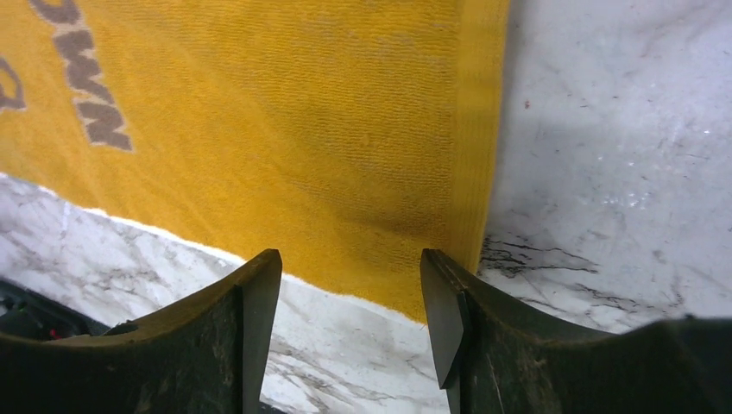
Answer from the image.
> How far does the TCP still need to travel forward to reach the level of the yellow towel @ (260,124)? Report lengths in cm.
5.1 cm from the fingertips.
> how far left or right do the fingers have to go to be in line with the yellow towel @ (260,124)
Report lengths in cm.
4.0 cm to the left, approximately.
